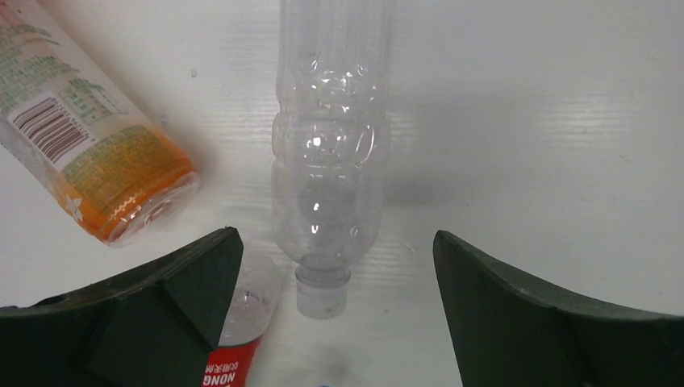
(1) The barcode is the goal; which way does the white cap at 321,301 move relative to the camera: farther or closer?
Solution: Closer
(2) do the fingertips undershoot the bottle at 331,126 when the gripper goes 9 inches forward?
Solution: No
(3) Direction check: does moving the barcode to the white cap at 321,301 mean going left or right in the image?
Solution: Right
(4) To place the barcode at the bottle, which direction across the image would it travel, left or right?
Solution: Right
